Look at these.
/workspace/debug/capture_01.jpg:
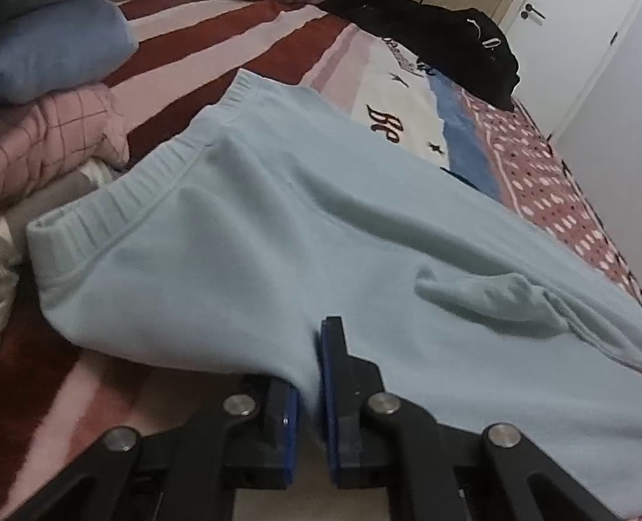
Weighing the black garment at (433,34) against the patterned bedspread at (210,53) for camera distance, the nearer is the patterned bedspread.
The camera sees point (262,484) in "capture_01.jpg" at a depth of 2.8 in.
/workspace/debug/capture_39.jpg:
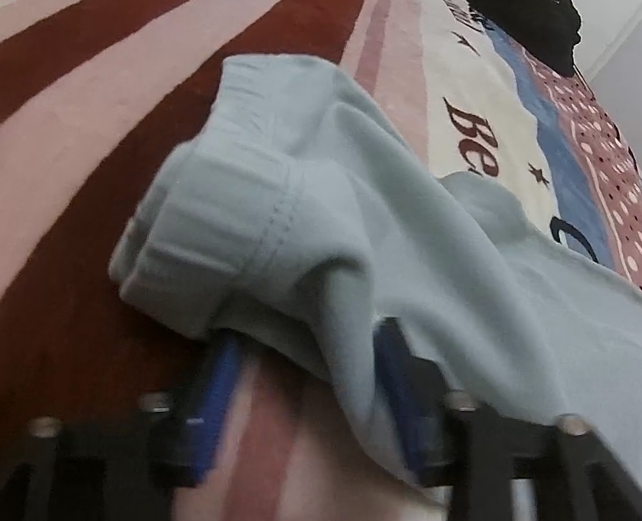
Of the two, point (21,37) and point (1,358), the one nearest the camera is point (1,358).
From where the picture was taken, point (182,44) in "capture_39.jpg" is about 8.2 in away.
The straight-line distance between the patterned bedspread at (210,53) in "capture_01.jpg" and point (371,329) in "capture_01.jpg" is 16.0 in.
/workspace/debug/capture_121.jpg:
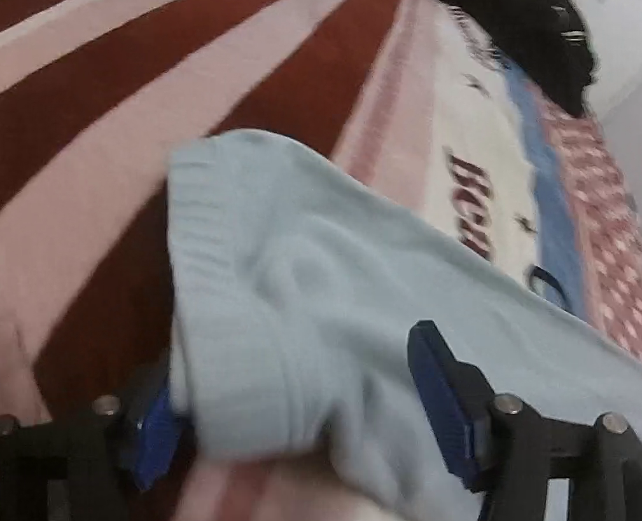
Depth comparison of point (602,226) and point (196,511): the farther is point (602,226).
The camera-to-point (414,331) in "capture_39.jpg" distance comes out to 5.3 in.
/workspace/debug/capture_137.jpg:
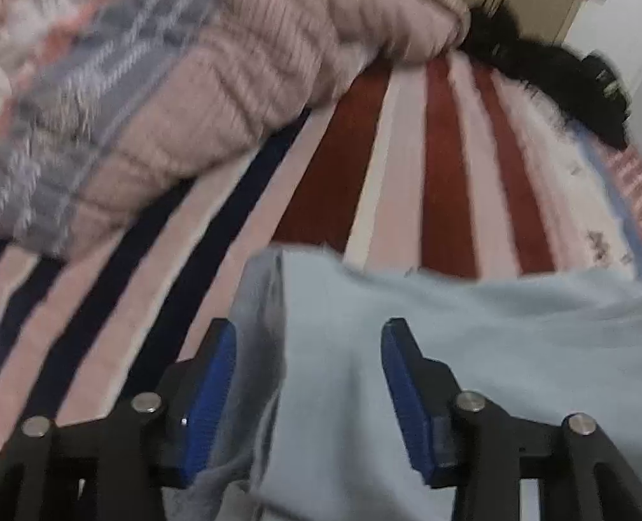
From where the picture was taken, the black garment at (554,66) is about 33.2 in away.
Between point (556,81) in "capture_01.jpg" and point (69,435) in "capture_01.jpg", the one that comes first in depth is point (69,435) in "capture_01.jpg".
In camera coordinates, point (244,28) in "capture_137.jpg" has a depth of 16.0 in.
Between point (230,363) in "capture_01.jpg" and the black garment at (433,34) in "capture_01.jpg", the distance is 39.4 in.
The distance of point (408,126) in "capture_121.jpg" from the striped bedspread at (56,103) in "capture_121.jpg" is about 11.0 in.
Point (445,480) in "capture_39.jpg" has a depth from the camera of 2.7 in.
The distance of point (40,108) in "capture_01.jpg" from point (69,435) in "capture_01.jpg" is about 5.4 in.
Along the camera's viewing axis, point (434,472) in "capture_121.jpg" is 6.2 in out.
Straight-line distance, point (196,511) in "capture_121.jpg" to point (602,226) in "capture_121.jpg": 21.9 in.
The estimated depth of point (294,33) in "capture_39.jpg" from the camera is 10.5 in.
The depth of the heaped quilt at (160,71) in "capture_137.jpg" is 14.0 in.
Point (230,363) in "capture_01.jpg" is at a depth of 4.5 in.
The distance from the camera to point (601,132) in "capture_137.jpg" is 32.7 in.
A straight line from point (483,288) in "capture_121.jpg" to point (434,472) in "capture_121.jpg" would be 4.9 in long.
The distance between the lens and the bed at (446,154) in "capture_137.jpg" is 22.6 in.
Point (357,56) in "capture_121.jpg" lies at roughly 14.1 in from the camera.
